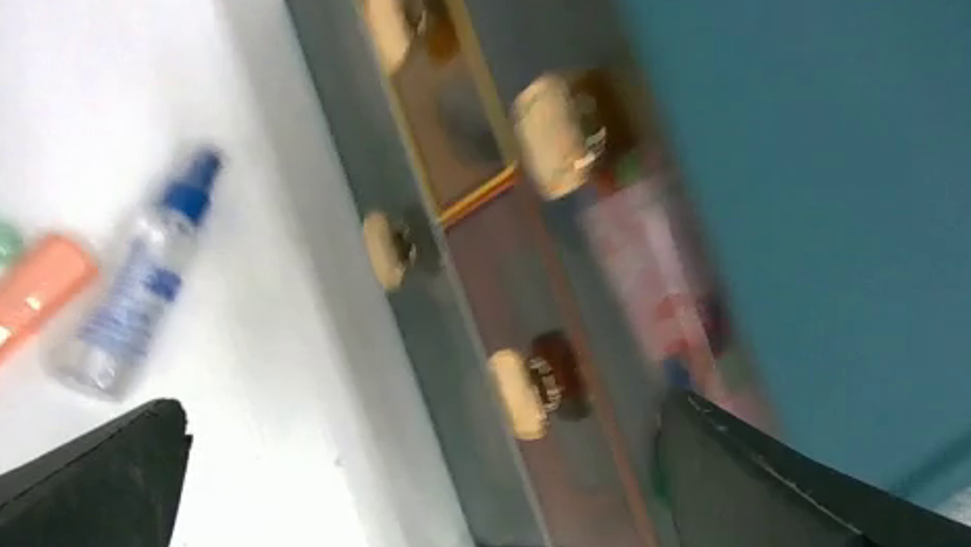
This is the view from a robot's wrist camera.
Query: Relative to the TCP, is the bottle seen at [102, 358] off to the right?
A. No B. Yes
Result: A. No
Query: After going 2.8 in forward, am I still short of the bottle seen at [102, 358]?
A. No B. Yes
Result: B. Yes
